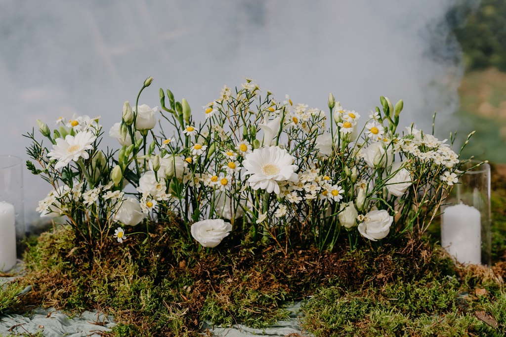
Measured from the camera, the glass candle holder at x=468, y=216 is forty-six inches away.
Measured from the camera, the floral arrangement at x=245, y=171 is forty-one inches away.
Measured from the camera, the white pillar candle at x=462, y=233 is forty-seven inches away.
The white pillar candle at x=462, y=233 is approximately three inches in width.
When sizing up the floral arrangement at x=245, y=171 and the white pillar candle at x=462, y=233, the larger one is the floral arrangement.
